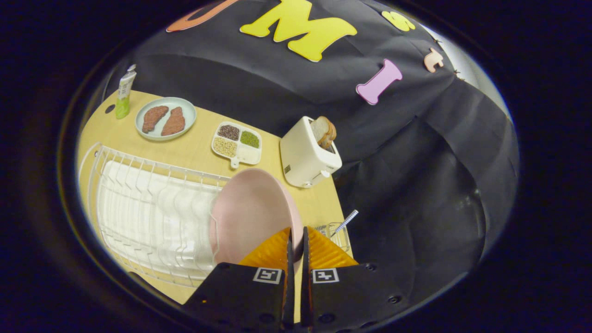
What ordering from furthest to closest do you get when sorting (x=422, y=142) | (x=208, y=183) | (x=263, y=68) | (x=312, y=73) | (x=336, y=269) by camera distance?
(x=422, y=142), (x=312, y=73), (x=263, y=68), (x=208, y=183), (x=336, y=269)

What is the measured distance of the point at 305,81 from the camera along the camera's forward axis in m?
0.477

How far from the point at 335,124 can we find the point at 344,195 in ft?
1.935

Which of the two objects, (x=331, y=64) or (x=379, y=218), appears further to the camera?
(x=379, y=218)

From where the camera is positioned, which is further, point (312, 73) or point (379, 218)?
point (379, 218)

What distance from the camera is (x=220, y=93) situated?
43.8 cm

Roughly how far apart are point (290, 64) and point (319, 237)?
0.581m

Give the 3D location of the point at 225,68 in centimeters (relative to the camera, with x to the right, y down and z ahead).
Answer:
(-26.4, -41.4, 34.9)

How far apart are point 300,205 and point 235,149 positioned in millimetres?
295

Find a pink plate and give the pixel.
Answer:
(249,212)

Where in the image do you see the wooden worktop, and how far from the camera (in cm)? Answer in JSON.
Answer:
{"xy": [203, 153], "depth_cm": 36.3}

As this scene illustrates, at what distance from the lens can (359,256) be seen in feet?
2.387

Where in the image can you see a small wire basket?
[337,231]

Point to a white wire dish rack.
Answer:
[152, 217]

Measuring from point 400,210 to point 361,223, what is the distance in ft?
0.903

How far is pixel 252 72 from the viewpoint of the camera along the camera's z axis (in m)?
0.400

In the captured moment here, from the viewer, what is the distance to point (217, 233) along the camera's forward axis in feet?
0.752

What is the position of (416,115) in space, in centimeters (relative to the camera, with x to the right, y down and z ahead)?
(75.4, -40.3, 67.4)

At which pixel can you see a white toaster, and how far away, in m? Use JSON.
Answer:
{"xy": [305, 157], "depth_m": 0.418}

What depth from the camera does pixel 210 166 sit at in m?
0.355

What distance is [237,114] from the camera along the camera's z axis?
54.8 cm

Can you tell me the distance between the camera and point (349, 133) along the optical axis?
76.7 centimetres
